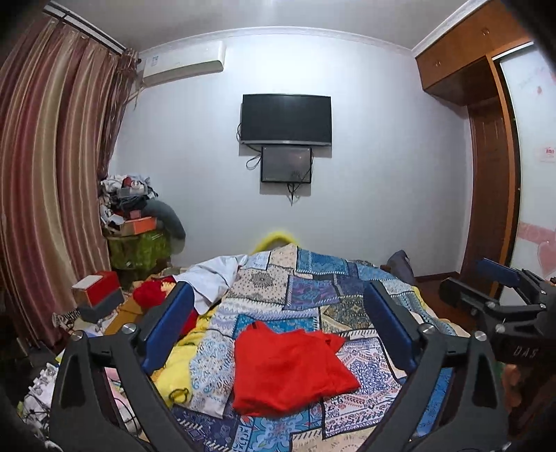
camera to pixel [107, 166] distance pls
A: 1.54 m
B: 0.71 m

A

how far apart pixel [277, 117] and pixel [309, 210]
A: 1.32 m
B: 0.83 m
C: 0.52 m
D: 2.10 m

B

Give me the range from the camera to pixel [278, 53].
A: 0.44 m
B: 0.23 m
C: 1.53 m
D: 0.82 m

C

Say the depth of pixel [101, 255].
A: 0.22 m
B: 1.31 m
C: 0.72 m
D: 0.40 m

B

